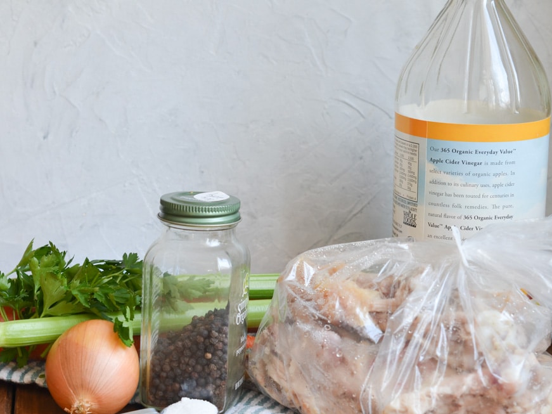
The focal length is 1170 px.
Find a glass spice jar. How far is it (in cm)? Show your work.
Pixel: (194, 302)
Endpoints: (187, 397), (202, 193)
Span in pixels = √((202 − 187)² + (397 − 193)²) = 205 px
True span ≈ 11.0 cm
Depth = focal length × true span / span in pixels = 1170 × 11.0 / 205 = 62.8 cm
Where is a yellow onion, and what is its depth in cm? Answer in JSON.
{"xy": [92, 371], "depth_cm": 61.4}
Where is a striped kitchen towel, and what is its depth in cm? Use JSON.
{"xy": [237, 413], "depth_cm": 62.9}
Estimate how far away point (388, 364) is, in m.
0.587
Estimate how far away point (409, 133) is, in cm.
67.3
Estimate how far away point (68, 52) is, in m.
0.717
